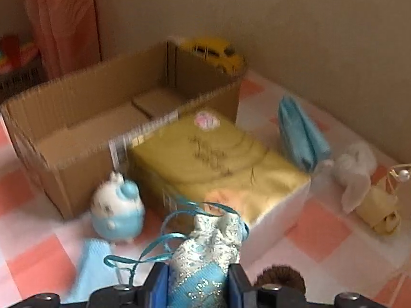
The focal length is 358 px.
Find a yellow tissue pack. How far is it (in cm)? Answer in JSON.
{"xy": [218, 162], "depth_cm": 29.0}
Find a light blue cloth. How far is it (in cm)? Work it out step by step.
Position in the image: (301, 133)
Endpoints: (282, 146), (314, 123)
Apparent size = √((314 - 282)² + (146 - 123)²) = 39 px
Physical size ≈ 4.0 cm
Distance from the camera = focal length × physical size / apparent size = 358 × 4.0 / 39 = 36.7 cm
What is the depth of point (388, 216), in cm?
29.9
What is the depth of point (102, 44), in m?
0.910
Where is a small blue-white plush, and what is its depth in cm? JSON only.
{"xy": [119, 212], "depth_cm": 28.1}
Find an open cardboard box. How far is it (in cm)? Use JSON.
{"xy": [117, 119], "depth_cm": 42.2}
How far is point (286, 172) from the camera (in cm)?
28.6
